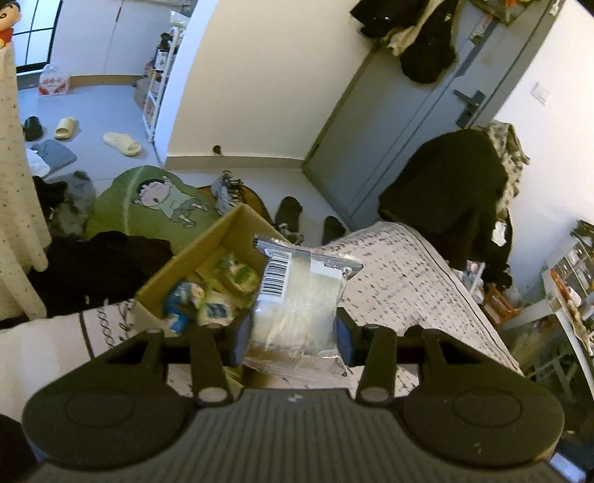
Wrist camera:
Straight-line distance, the spot at (137, 70) to the spot at (215, 61)?
[1] 0.45m
[2] 0.75m
[3] 1.24m
[3] 1.24m
Looking at this photo, what's the depth of the spot at (137, 70)?
[1] 11.89m
[2] 1.52m
[3] 5.99m
[4] 3.02m
[2] 1.52m
Find the distance between the spot at (128, 198) and the spot at (309, 188).
[1] 1.01m
[2] 1.54m
[3] 2.34m
[1] 1.01m
What is the distance between the camera and the spot at (128, 198)?
[1] 0.94m
[2] 1.65m
[1] 0.94m
So how far away from us is the spot at (300, 112) in this picture?
[1] 0.79m
[2] 1.36m
[2] 1.36m
How far does the camera sit from the spot at (337, 76)?
[1] 1.85m
[2] 1.27m
[2] 1.27m
